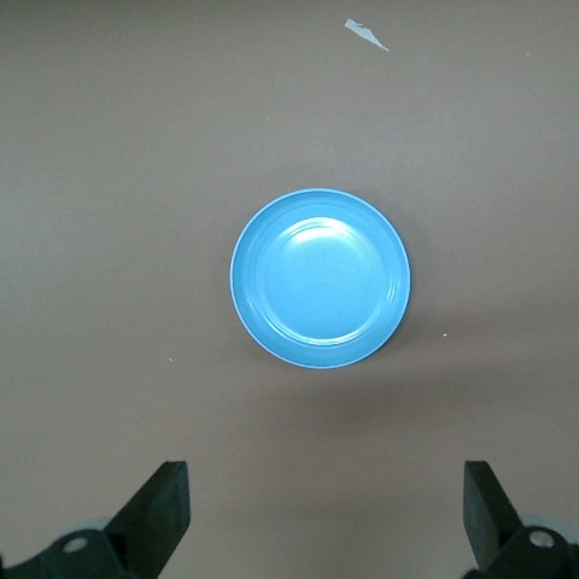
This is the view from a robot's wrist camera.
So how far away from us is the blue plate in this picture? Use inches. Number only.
20.8
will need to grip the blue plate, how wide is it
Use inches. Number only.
7.8
